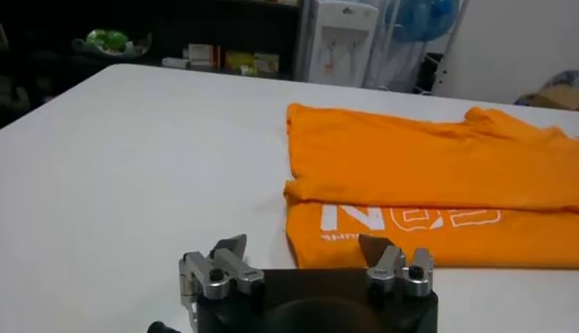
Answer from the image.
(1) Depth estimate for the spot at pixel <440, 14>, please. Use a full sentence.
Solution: The spot at pixel <440, 14> appears at a camera distance of 54.1 in.
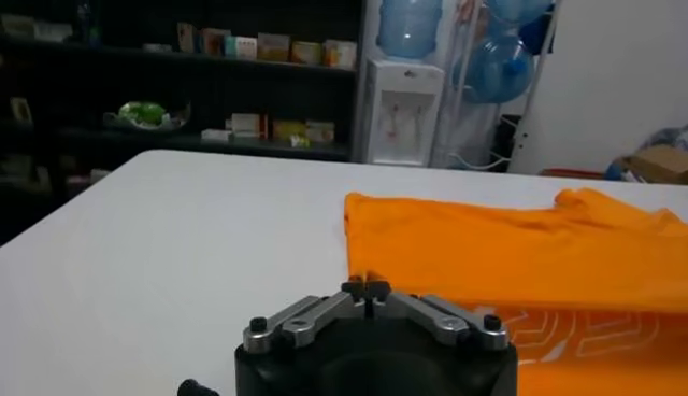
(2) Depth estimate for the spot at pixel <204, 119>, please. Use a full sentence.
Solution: The spot at pixel <204, 119> appears at a camera distance of 72.9 in.
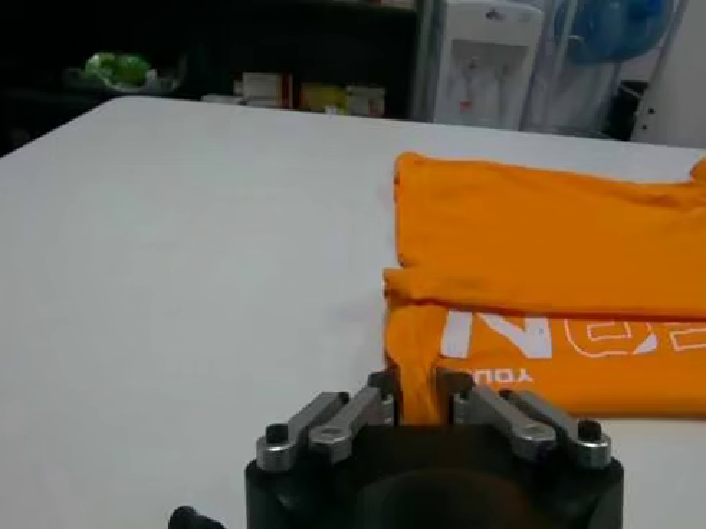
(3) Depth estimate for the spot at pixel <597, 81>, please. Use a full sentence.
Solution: The spot at pixel <597, 81> appears at a camera distance of 71.2 in.
